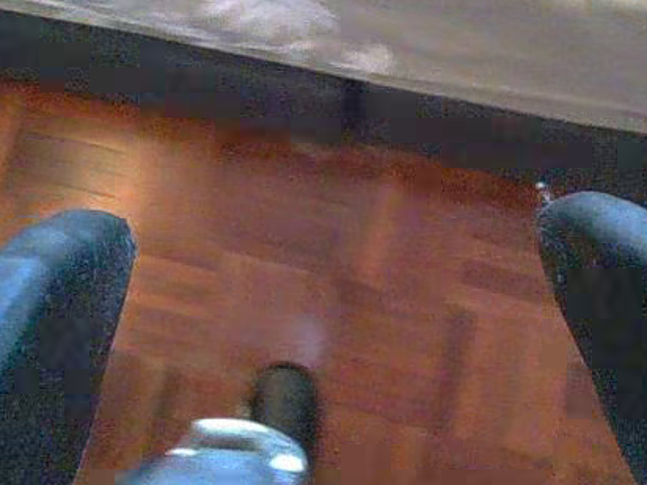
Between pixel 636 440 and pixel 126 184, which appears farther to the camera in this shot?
pixel 126 184

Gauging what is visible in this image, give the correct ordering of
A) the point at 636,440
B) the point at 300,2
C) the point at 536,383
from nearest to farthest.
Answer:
the point at 636,440
the point at 300,2
the point at 536,383

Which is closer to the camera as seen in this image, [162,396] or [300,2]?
[300,2]

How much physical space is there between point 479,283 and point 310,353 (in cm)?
19.6

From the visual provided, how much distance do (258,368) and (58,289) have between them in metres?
0.638

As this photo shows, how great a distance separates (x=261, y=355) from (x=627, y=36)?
49.3 cm

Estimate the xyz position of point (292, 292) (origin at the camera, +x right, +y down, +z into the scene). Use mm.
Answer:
(-33, 53, 693)

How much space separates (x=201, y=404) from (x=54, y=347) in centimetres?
65.8

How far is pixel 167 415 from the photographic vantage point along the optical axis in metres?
0.710

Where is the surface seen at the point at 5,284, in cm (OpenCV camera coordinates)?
(-3.5, 0.5, 7.2)

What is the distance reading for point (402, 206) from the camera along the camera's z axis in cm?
68.0

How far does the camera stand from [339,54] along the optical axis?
0.426 meters

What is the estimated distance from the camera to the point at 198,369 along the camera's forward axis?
70.5 centimetres

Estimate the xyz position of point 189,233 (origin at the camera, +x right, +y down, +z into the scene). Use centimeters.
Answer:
(-14.6, -1.1, 69.8)

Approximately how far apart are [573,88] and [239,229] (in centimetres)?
39.8

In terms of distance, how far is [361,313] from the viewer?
0.690 m

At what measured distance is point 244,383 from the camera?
70.2cm

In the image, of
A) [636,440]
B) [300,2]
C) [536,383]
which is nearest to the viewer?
[636,440]

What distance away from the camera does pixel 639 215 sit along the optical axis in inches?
3.30

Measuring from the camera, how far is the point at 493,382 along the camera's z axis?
68.3 centimetres

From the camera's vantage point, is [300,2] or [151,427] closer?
[300,2]

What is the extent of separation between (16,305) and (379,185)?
2.037 ft

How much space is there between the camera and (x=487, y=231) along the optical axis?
2.215 feet
